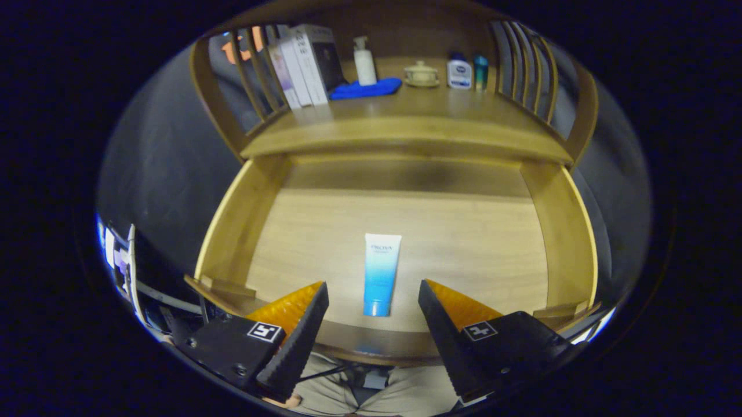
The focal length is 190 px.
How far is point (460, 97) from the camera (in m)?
0.29
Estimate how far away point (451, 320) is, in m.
0.08
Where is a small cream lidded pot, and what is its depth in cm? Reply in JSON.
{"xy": [422, 75], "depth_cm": 30.0}
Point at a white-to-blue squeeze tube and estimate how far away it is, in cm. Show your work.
Location: (380, 273)
Edge pixels: (364, 274), (396, 276)
Apparent span = sqrt((396 - 364)**2 + (276 - 274)**2) = 32 px
Actual span ~ 3.9 cm
Distance = focal length * actual span / apparent span = 190 * 3.9 / 32 = 23.2 cm
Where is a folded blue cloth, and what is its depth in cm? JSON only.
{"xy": [368, 88], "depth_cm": 32.0}
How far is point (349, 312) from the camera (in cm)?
19.9
